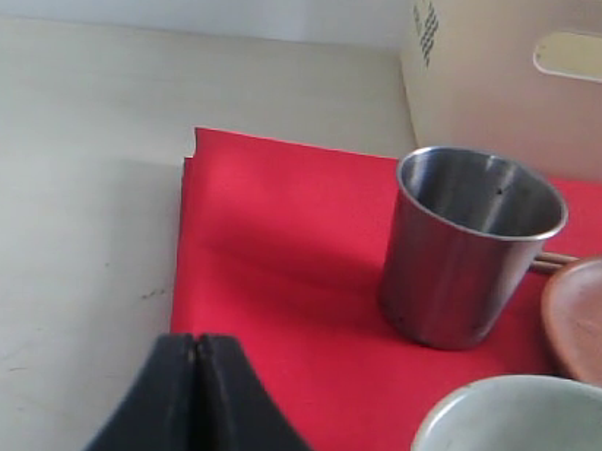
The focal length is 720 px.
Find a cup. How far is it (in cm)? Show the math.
Pixel: (475, 216)
Opposite edges: (459, 349), (487, 154)
Apparent size = √((487 - 459)² + (349 - 154)²) = 197 px
Actual size ≈ 9.9 cm
Distance from the camera = focal length × actual size / apparent size = 720 × 9.9 / 197 = 36.2 cm
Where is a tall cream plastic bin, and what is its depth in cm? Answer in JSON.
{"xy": [534, 51], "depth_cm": 42.8}
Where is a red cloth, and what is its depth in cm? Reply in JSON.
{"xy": [282, 238], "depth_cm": 40.4}
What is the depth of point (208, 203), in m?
0.407
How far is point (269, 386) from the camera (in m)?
0.337
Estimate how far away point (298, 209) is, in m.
0.420
